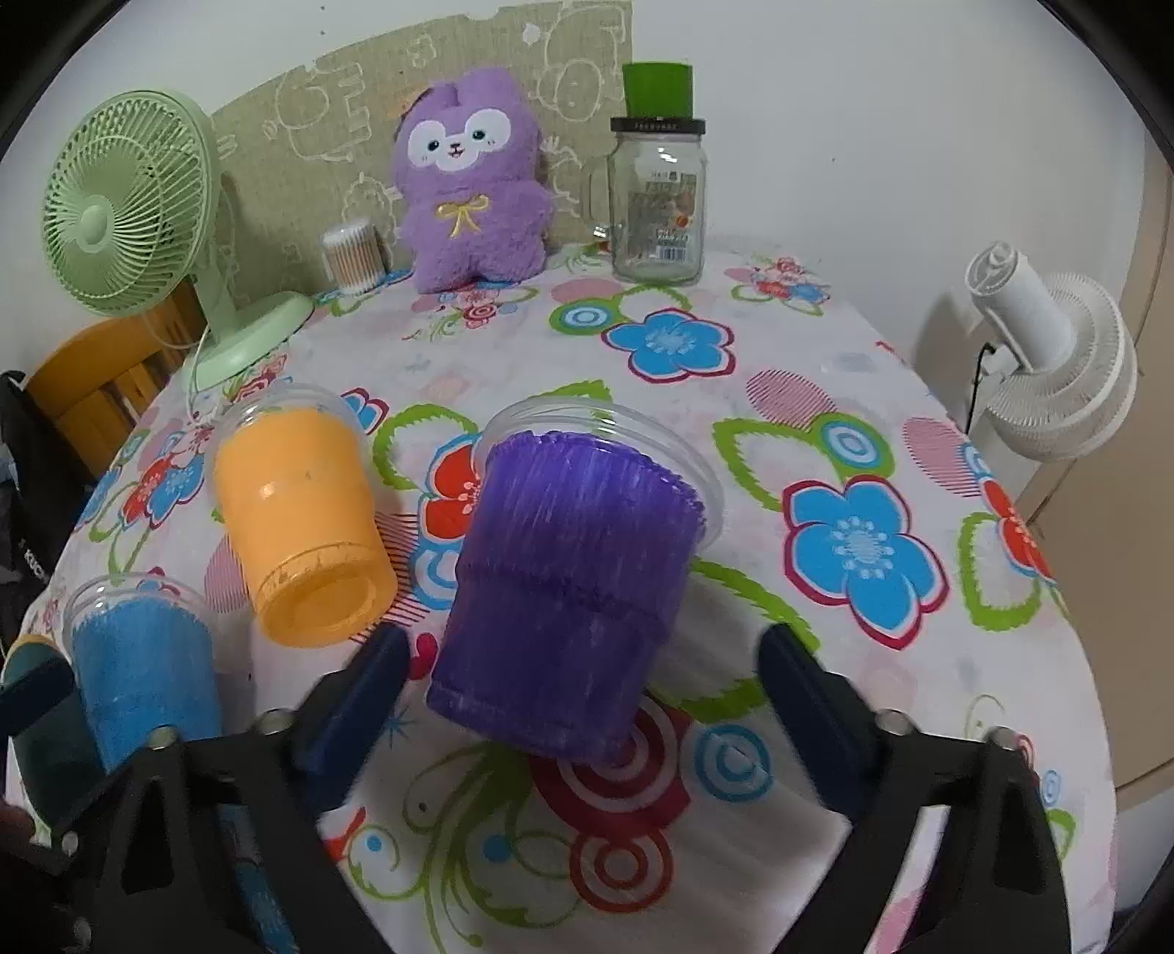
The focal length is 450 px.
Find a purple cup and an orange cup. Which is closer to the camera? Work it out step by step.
Purple cup: at (596, 508), depth ≈ 10.1 cm
Orange cup: at (295, 501), depth ≈ 12.5 cm
Depths: 10.1 < 12.5
Closer: purple cup
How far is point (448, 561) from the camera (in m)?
0.171
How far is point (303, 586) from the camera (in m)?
0.118
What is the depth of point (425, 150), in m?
0.279
